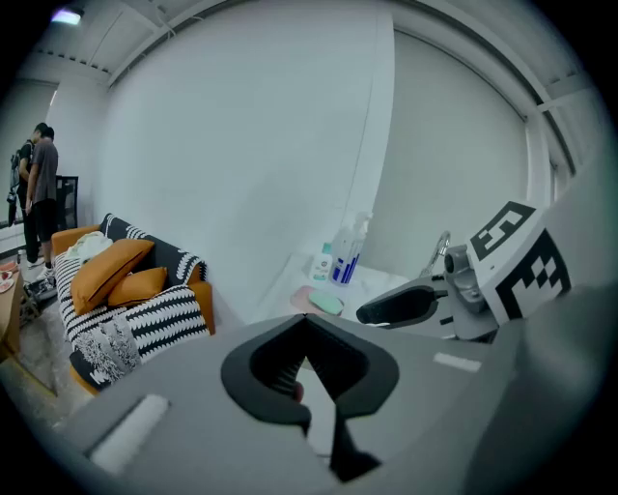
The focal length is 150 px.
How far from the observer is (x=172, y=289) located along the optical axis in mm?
462

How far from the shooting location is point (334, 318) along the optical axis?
9.6 cm

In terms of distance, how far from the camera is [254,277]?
612 mm

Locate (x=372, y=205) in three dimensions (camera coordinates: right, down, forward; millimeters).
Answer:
(240, -142, 490)

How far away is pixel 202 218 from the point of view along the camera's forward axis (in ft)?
1.928

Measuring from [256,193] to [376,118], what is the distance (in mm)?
547

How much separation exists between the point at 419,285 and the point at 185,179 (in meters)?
0.908

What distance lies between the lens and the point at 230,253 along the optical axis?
603 millimetres

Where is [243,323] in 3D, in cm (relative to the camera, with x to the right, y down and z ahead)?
(-32.8, 41.8, 68.6)

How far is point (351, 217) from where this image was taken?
50.7 cm

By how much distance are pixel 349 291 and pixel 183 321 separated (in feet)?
2.055

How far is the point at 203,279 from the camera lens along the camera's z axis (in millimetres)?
652

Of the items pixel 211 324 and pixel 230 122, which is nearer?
pixel 230 122

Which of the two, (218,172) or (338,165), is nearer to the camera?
(338,165)

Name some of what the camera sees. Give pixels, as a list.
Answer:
- standing person (40, 178)

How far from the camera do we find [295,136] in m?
0.470

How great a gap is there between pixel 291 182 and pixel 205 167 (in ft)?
1.373

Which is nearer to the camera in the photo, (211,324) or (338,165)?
(338,165)
